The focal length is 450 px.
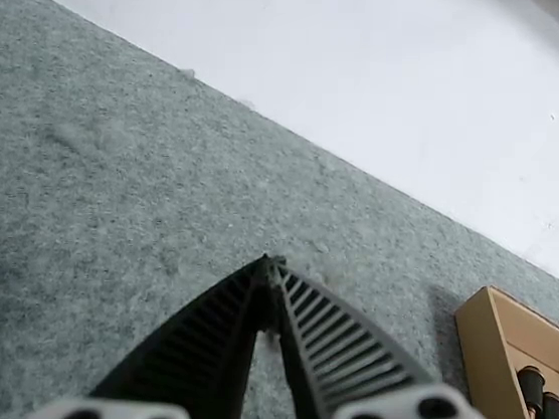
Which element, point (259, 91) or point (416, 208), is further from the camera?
point (416, 208)

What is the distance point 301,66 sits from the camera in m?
0.43

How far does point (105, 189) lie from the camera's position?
0.28 m

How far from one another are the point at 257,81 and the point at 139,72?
0.365 feet

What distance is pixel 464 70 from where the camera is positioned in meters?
0.43

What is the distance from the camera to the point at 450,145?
478 mm

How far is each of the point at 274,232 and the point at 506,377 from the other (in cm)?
18.6

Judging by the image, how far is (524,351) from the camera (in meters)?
0.40

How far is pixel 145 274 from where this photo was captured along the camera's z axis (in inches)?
9.93

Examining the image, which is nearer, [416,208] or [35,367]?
[35,367]

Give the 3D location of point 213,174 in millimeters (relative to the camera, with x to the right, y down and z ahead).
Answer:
(-51, -27, 349)

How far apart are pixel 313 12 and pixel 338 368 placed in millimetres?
373

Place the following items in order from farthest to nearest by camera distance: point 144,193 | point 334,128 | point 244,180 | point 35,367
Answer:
point 334,128 > point 244,180 > point 144,193 > point 35,367

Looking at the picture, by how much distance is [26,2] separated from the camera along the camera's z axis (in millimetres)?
375

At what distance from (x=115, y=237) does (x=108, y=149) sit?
0.251ft

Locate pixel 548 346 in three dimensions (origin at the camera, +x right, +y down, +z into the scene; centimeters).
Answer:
(23.4, 11.9, 39.1)

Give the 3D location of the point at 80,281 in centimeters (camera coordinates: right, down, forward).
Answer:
(-9.9, 3.6, 23.0)

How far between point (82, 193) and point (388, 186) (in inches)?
13.10

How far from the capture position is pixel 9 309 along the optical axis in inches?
7.97

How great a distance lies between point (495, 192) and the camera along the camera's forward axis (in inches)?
20.22

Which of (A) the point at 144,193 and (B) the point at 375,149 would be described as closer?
(A) the point at 144,193

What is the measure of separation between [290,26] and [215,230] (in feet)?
0.70

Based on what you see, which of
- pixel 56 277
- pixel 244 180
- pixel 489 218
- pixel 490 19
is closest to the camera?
pixel 56 277
